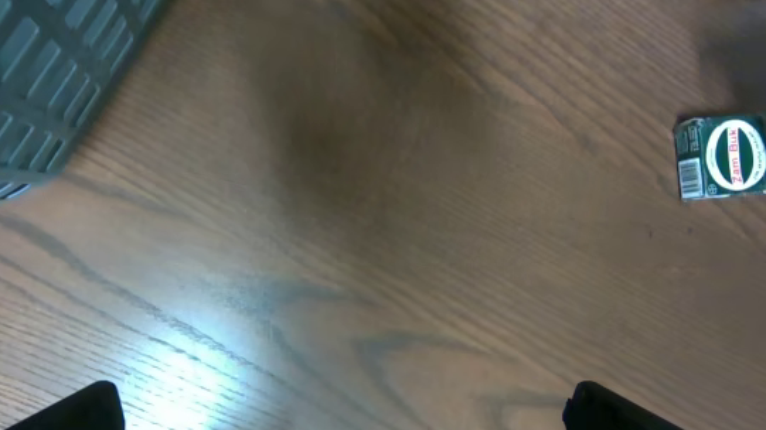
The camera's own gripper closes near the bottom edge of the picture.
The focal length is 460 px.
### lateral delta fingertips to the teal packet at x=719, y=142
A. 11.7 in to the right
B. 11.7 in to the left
A

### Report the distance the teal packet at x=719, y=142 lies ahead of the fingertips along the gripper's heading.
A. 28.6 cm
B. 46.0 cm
A

